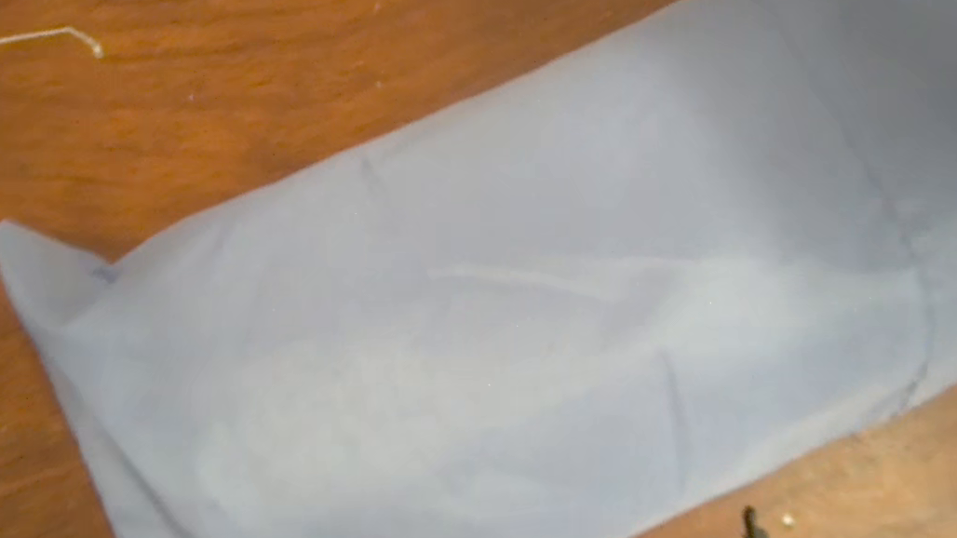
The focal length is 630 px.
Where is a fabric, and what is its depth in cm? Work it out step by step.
Pixel: (427, 369)
Edge pixels: (515, 80), (694, 505)
Span in the image = sqrt((694 - 515)^2 + (505 - 80)^2) = 461 px
Real span ≈ 8.2 cm
Depth = focal length * real span / span in the image = 630 * 8.2 / 461 = 11.2 cm
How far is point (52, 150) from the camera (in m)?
0.133
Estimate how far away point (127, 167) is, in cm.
13.2
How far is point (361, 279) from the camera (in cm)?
11.3
